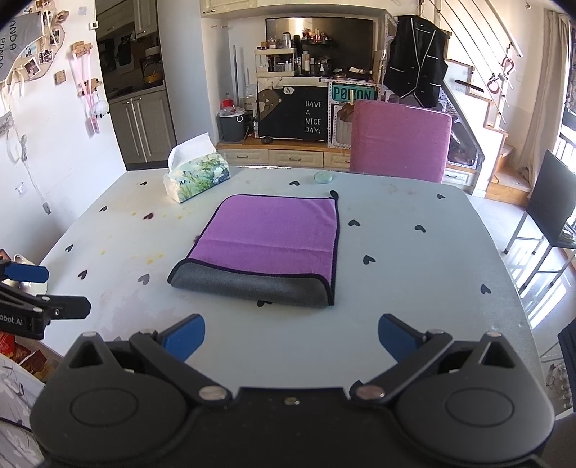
The point at (371,364) has a depth from the camera of 0.4 m.
The camera is separated from the towel at (266,245) by 0.5 m.
From the lens, the point at (445,235) is about 0.6 m away.
Between the point at (201,414) and the point at (231,136), the nearer to the camera turns out to be the point at (201,414).
The point at (311,165) appears at a camera distance of 2.3 m.
